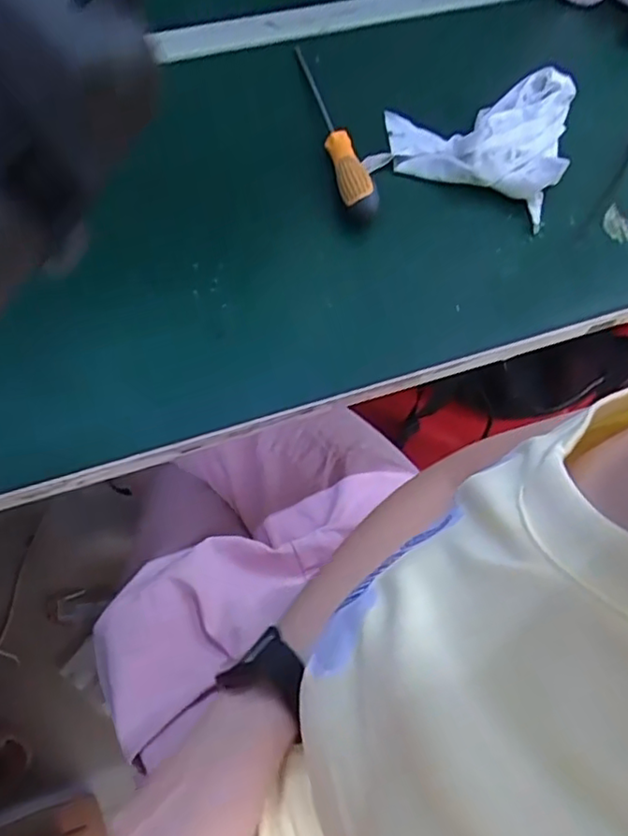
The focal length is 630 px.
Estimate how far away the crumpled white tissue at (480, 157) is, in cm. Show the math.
Edge pixels: (384, 111), (563, 177)
True span ≈ 16.9 cm
Span in the image = √((563 − 384)² + (177 − 111)²) = 191 px
Depth = focal length × true span ÷ span in the image = 630 × 16.9 ÷ 191 = 55.7 cm
